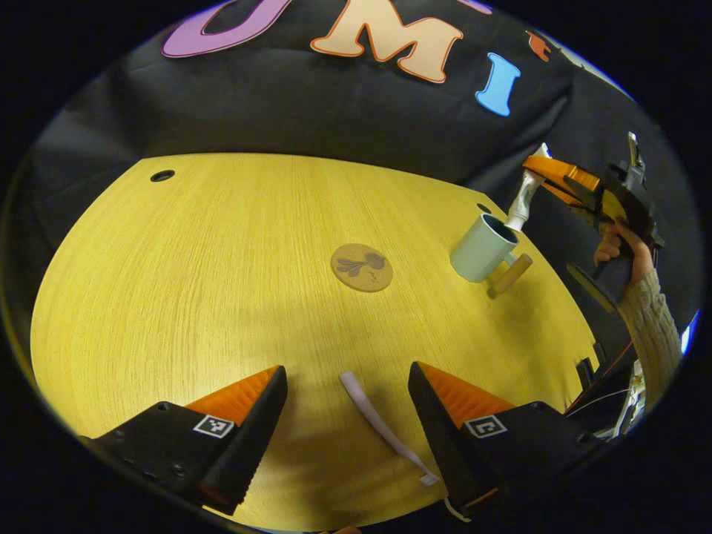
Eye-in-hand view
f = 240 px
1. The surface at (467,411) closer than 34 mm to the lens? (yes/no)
no
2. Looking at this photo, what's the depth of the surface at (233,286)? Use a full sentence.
The surface at (233,286) sits 223 mm from the camera.
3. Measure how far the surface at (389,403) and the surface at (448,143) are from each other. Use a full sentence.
The 3D distance between the surface at (389,403) and the surface at (448,143) comes to 723 mm.
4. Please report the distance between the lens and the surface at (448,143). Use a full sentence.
Relative to the camera, the surface at (448,143) sits at a depth of 577 mm.
